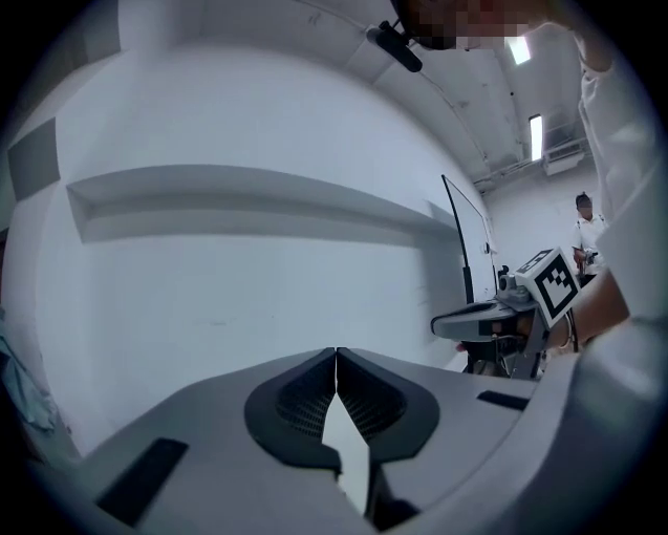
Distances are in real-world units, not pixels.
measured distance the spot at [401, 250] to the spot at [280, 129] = 35.2 in
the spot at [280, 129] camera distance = 18.3 in
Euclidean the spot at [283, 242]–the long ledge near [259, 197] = 8.2 in
